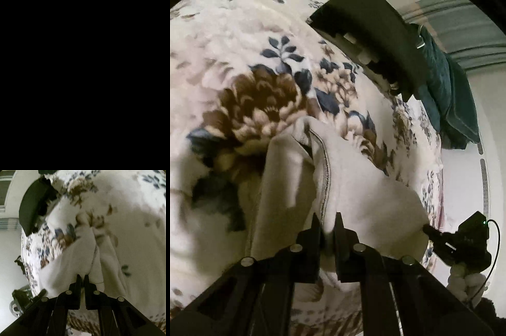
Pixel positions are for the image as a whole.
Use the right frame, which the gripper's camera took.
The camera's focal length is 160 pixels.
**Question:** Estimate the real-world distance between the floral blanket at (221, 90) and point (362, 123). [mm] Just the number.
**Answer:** 225

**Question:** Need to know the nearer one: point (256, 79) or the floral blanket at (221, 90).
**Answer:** floral blanket at (221, 90)

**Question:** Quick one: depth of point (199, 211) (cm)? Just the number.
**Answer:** 9.4

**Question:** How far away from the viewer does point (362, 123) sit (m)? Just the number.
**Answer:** 0.272

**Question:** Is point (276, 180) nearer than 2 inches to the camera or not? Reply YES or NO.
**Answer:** NO

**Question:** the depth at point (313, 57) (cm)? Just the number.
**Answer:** 20.9

